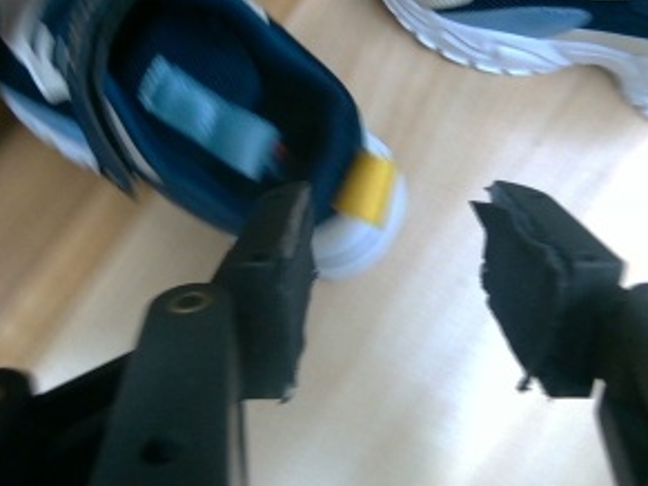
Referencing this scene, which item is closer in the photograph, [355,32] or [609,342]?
[609,342]

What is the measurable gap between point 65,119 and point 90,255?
8.0 centimetres

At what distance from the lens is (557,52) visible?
8.87 inches

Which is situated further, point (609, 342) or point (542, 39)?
point (542, 39)

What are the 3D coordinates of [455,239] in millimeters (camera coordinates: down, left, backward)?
(-2, -66, -239)

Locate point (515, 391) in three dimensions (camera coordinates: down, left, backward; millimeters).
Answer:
(73, -94, -230)

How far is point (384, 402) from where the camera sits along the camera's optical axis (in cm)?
23.5

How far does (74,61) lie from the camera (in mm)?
161

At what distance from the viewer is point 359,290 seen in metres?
0.241

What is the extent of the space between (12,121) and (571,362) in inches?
11.08

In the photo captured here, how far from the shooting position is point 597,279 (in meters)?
0.075

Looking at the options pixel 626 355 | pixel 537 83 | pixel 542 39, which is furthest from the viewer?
pixel 537 83

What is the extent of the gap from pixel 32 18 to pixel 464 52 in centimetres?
18.6

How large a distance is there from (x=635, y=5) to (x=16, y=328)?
0.311 metres

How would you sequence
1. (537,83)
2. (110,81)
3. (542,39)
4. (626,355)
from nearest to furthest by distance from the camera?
(626,355), (110,81), (542,39), (537,83)

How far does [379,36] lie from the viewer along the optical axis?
0.251 metres

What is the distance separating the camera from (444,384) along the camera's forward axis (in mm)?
233

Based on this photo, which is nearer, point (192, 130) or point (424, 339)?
point (192, 130)

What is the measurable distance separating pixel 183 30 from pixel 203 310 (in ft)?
0.440

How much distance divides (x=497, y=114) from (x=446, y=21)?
0.176 ft

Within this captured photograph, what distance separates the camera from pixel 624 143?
236mm

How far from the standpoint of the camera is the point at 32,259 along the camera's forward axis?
25.2 cm

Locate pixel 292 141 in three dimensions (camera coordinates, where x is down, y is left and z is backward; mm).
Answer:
(-36, 11, -171)
